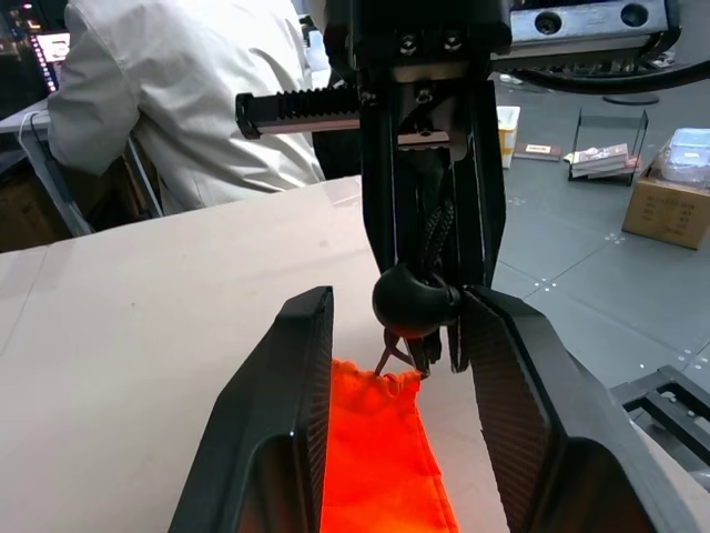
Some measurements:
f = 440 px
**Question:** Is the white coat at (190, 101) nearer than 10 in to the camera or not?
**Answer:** Nope

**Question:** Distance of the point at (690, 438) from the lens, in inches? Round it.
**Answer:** The depth is 33 in.

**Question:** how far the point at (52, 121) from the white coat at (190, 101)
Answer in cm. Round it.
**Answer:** About 26 cm apart.

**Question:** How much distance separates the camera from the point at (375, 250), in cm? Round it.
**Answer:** It's about 11 cm away.

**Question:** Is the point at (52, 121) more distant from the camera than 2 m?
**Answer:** Nope

